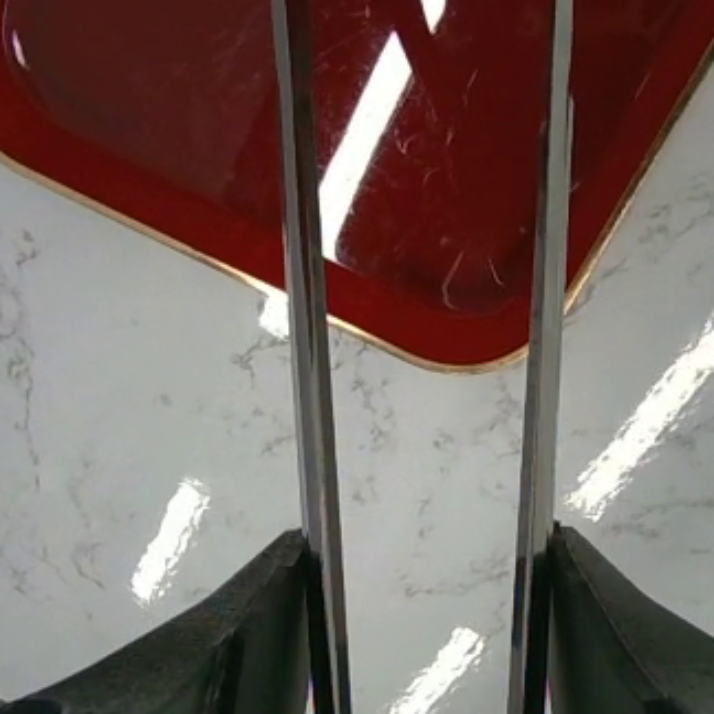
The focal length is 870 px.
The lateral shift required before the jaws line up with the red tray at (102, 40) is 82 millimeters to the left.
